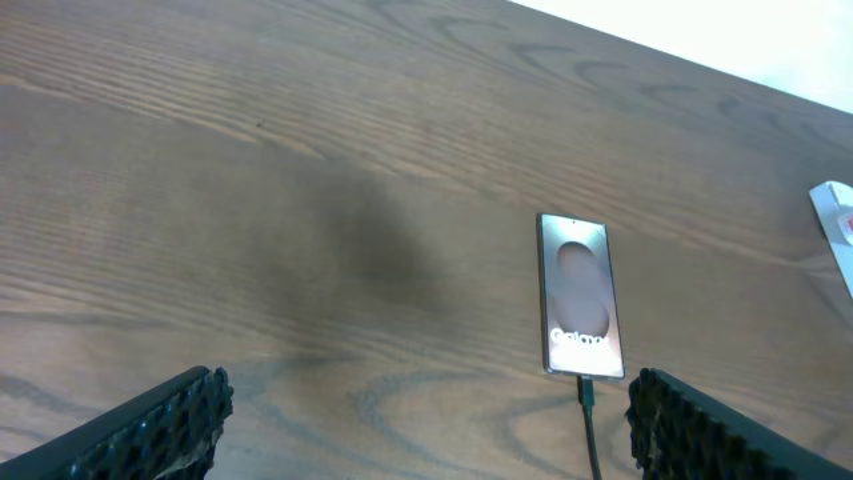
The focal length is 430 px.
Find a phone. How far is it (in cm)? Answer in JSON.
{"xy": [581, 340], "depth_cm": 39.8}
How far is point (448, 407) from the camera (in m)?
0.35
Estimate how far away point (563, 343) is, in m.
0.39
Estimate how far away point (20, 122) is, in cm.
36.2
